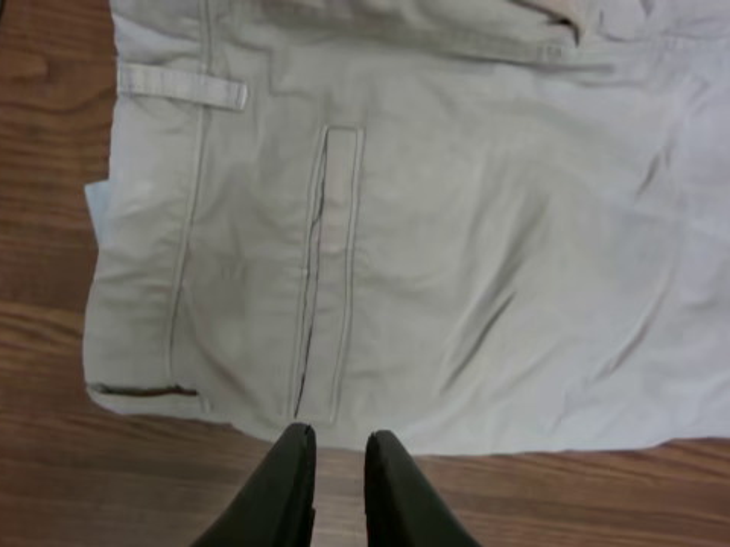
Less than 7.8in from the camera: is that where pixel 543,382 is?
No
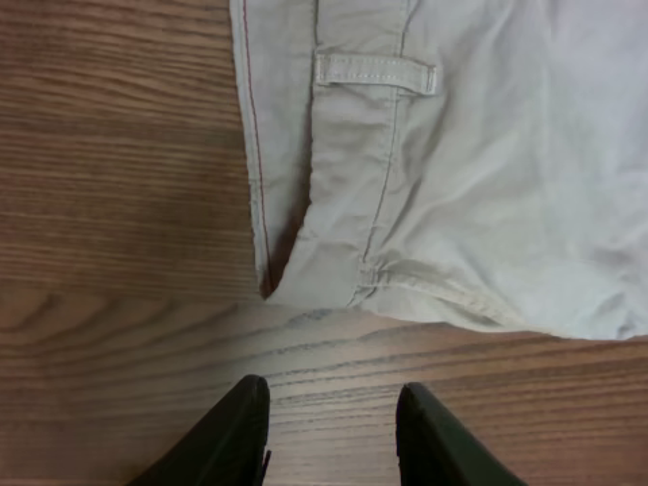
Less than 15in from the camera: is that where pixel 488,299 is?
Yes
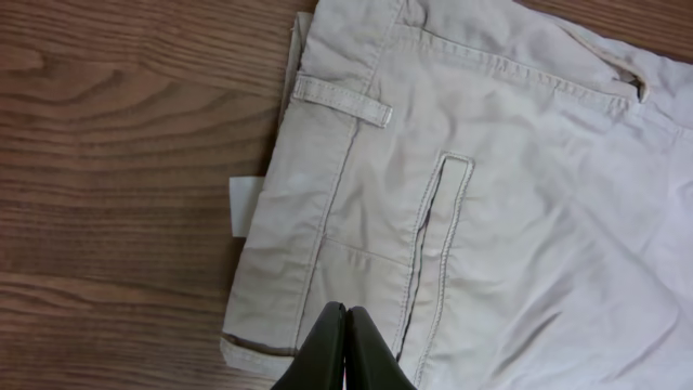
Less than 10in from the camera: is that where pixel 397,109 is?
Yes
